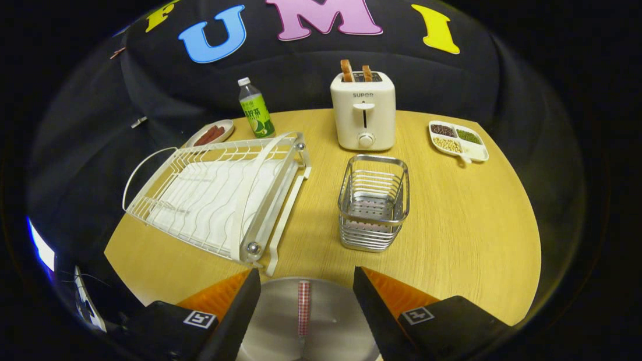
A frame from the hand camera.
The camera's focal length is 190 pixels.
Looking at this photo, is the basket near (373, 202) farther from the camera than the plate near (331, 336)? Format: JSON
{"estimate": true}

Does the point at (232, 110) sit beyond the 100 cm mark from the camera? Format: JSON
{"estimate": false}

Tell me if the point at (412, 127) is farther away than the point at (347, 73). Format: JSON
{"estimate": true}

How big is the depth gap between the point at (231, 204) and the point at (278, 318) (cm)? A rough figure will do. Format: JSON
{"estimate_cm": 17}

How much depth separates the point at (220, 286) from the point at (296, 216) (cm)? A rough figure will do. Format: JSON
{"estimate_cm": 20}

